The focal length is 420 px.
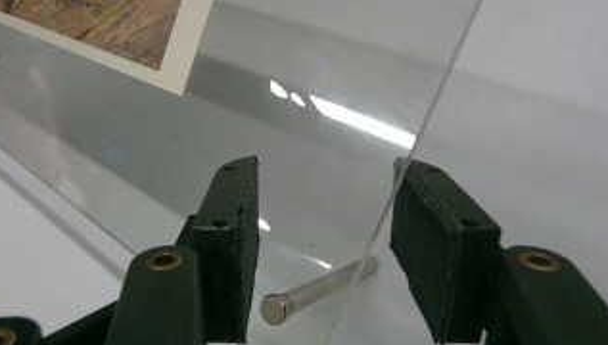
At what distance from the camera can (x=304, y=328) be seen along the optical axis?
5.97 inches

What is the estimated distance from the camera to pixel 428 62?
226 millimetres

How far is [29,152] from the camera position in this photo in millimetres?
226

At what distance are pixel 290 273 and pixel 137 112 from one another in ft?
0.444

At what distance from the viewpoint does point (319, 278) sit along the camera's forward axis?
0.523ft

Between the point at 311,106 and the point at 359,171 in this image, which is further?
the point at 311,106

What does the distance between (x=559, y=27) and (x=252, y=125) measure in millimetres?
176

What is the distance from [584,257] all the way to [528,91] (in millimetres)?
87

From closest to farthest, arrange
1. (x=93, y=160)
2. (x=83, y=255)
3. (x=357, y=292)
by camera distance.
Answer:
(x=357, y=292), (x=83, y=255), (x=93, y=160)

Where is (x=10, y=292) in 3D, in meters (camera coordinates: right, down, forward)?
(-0.126, 0.051, 0.175)

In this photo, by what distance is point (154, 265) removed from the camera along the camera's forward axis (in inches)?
2.75

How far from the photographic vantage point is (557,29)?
0.750 ft

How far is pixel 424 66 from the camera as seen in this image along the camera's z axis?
0.225 metres

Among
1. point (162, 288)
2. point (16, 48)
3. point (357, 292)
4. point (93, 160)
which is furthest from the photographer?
point (16, 48)

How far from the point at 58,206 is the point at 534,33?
0.868ft

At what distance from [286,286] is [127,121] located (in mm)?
136

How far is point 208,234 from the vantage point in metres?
0.074

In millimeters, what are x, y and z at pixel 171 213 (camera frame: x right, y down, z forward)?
(-61, 19, 189)

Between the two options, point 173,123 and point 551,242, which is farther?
point 173,123

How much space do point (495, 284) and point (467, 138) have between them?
0.132m

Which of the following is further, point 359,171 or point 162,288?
point 359,171

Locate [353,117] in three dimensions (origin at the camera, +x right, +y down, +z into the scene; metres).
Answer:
(0.025, -0.027, 0.209)

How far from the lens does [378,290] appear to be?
0.156m
